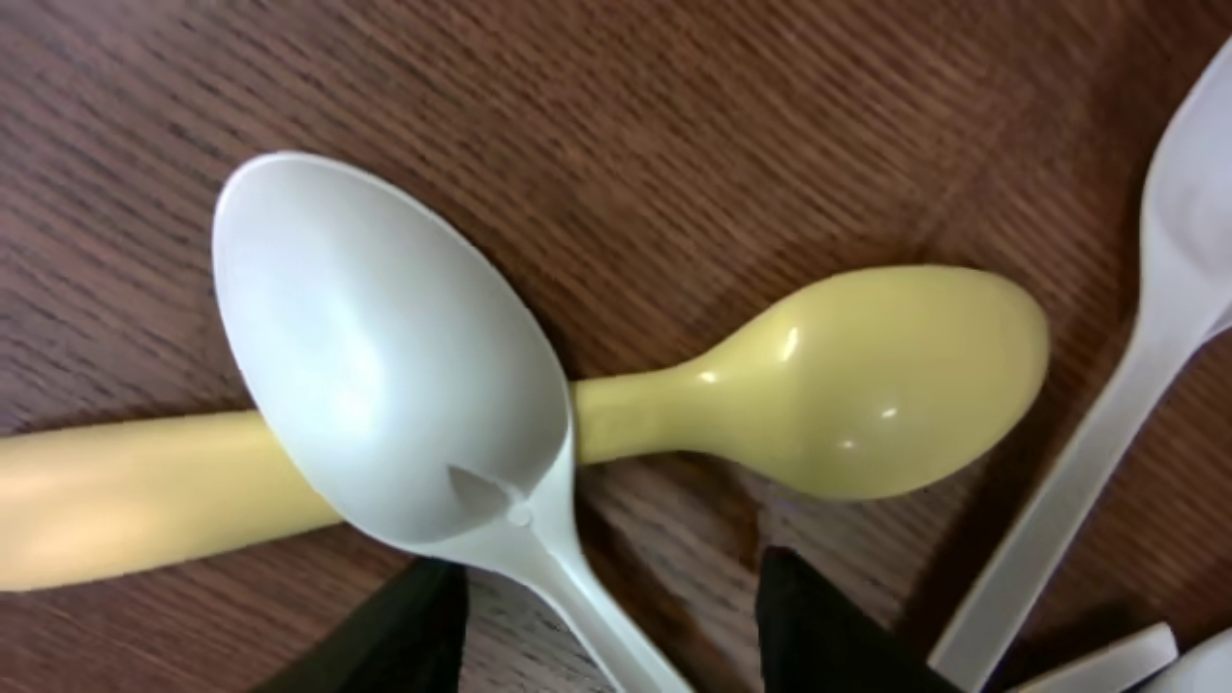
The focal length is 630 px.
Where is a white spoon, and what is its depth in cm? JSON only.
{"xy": [405, 376], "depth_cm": 7.6}
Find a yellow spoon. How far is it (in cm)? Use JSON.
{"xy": [861, 391], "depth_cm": 8.5}
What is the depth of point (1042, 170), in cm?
9.3
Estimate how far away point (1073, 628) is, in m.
0.113
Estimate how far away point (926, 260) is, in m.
0.094
